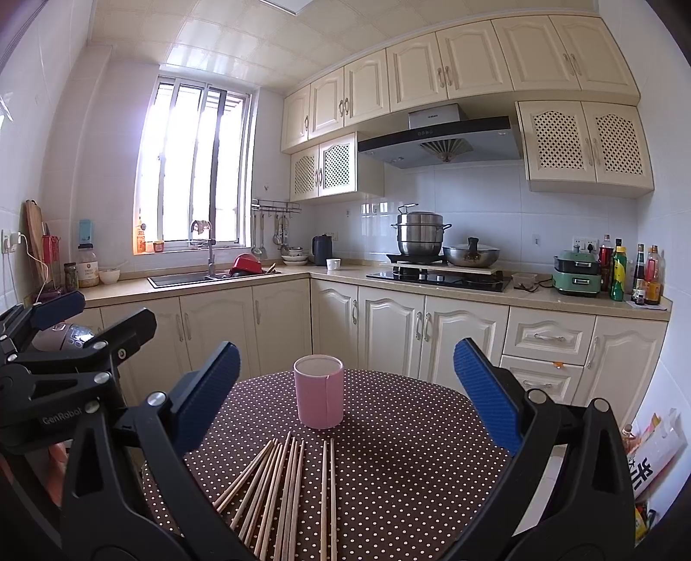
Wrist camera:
What's the depth to the pink cup seen at (x=319, y=396) (meters)? Leave out the unit.
Answer:
0.39
I need to know which is nearer the camera, the steel stockpot seen at (x=419, y=237) or the round counter seen at (x=411, y=454).
Answer:
round counter
Quick one: depth of pixel (x=317, y=65) (meters)? Leave out the unit.
Answer:
1.62
What's the depth to pixel (x=168, y=214) (meters)? Leave out the unit.
Answer:
1.56
Depth estimate for pixel (x=462, y=84), please. (Unit: meters) Leave out the unit.
Answer:
1.07
